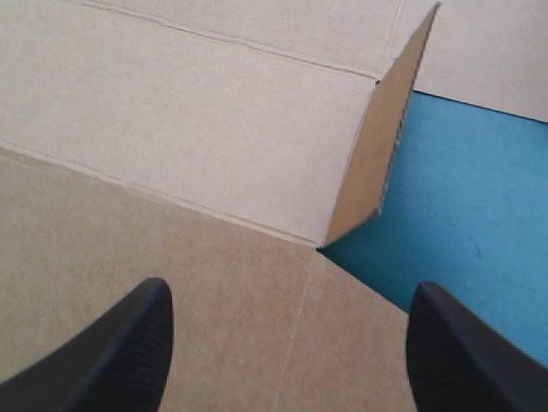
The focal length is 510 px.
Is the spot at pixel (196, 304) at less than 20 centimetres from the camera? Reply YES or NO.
NO.

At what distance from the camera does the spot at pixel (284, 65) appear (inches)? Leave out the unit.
11.6

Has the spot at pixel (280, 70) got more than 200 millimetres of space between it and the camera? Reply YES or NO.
YES.

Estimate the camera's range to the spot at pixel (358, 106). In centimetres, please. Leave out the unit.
28.4

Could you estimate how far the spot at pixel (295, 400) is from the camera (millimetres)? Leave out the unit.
289

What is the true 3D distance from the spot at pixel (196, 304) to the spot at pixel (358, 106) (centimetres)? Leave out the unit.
14.7

